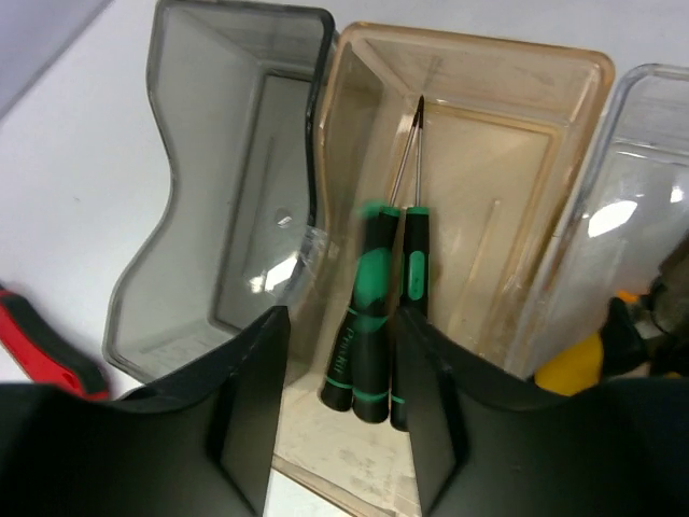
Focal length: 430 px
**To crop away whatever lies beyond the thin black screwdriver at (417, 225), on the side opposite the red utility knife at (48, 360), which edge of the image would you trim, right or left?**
Right

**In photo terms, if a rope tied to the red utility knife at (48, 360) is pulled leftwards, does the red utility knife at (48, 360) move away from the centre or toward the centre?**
Away from the centre

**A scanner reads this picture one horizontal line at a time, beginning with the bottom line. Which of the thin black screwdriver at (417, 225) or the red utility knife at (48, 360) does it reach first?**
The red utility knife

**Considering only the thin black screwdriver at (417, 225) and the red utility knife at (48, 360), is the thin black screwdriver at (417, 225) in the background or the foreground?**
The foreground

